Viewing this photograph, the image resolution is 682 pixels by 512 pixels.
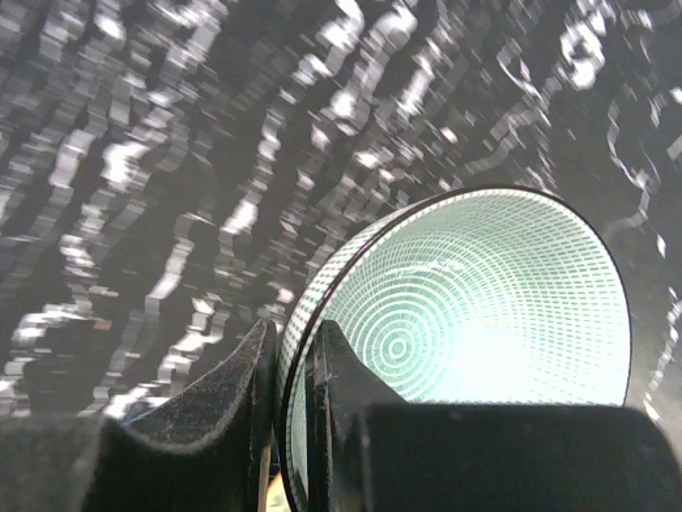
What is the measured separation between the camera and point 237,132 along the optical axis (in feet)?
1.286

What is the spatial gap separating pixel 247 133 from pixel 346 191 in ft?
0.311

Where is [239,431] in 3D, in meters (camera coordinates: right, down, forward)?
(-0.014, 0.025, 0.072)

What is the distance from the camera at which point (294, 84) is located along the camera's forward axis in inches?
15.36

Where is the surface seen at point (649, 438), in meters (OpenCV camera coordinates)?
(0.020, 0.012, 0.034)

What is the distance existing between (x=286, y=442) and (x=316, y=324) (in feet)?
0.104

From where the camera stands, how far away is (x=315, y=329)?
0.128 m

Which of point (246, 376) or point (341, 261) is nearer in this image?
point (246, 376)

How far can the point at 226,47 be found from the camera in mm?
416

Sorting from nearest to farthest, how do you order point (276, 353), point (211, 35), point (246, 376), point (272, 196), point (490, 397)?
point (246, 376) → point (276, 353) → point (490, 397) → point (272, 196) → point (211, 35)

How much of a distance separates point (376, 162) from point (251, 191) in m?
0.093

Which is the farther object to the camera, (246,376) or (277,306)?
(277,306)

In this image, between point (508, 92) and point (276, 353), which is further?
point (508, 92)

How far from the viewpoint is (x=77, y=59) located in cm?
45.7

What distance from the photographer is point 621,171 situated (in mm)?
314

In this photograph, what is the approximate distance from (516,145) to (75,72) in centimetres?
38.2

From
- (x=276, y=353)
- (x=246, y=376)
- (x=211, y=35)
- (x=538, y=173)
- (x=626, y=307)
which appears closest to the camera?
(x=246, y=376)

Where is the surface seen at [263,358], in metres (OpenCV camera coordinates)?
(-0.017, 0.022, 0.109)

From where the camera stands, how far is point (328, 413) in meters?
0.081

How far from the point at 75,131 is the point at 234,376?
1.376 feet

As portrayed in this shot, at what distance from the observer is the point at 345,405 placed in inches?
3.21

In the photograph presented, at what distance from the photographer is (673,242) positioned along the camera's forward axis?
29.6 centimetres

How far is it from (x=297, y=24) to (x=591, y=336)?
0.337 metres
